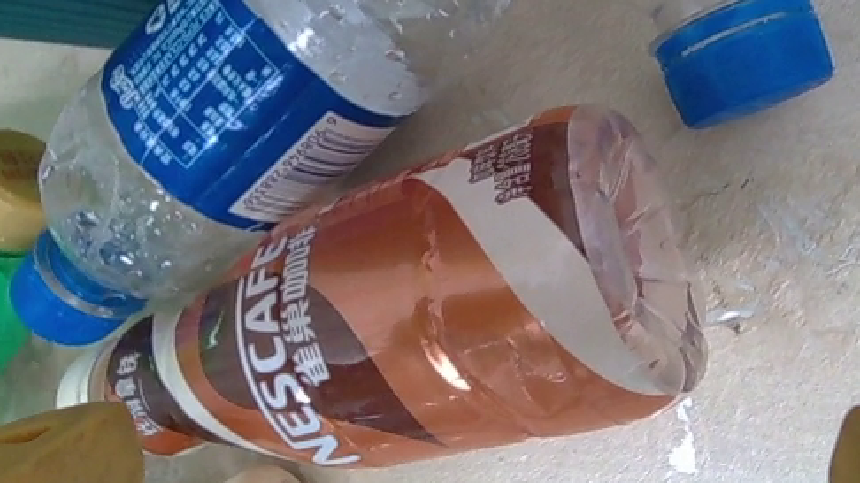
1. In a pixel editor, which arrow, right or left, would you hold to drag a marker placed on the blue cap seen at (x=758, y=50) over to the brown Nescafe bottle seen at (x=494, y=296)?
Left.
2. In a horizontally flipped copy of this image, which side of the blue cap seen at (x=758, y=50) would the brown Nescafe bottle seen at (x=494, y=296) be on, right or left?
Right.
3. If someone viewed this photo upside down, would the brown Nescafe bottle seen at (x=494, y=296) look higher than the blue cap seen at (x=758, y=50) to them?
Yes.
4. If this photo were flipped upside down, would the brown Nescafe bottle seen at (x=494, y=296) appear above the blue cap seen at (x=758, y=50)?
Yes.
